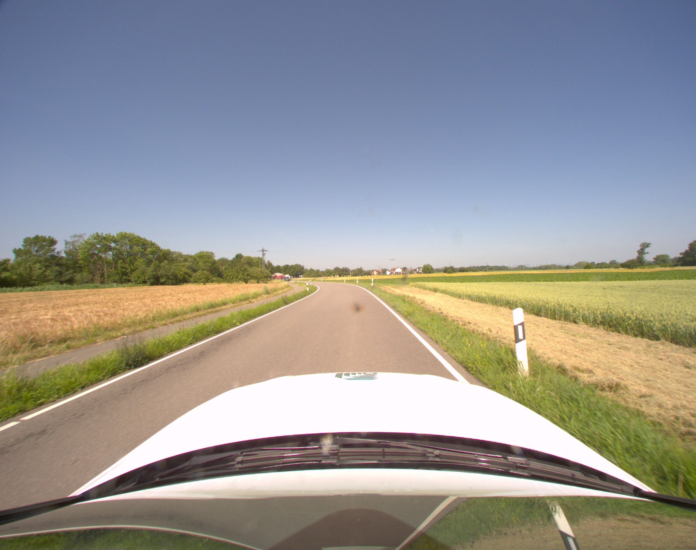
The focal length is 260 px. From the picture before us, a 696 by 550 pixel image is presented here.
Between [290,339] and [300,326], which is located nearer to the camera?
[290,339]

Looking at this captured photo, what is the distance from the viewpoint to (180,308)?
14.2 m

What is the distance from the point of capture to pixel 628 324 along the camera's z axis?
330 inches

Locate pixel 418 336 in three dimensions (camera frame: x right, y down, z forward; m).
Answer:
(1.58, 1.48, 6.24)

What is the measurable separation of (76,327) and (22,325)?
2.69m

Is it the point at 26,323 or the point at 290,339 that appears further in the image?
the point at 26,323

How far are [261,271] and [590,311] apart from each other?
253ft

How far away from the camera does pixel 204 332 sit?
7.61 meters

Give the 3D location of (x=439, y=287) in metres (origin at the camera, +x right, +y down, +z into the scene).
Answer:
(9.64, 1.51, 28.78)

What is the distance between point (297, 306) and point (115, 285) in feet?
299

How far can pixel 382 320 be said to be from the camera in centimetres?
846

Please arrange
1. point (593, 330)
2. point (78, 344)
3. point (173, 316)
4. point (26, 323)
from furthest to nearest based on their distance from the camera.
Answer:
point (173, 316) > point (26, 323) > point (593, 330) > point (78, 344)

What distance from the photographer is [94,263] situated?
76714 mm

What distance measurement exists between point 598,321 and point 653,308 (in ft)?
4.82

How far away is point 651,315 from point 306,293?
2074 cm

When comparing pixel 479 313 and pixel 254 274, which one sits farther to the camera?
pixel 254 274

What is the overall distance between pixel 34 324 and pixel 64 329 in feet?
7.78

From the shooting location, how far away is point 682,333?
692 centimetres

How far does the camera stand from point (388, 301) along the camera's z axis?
1328 centimetres

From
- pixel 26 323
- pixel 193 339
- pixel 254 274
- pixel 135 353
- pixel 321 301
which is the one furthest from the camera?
pixel 254 274

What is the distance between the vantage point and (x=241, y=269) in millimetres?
75218

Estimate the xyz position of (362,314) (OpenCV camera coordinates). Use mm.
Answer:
(385, 1553, 10039)

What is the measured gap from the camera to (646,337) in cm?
778
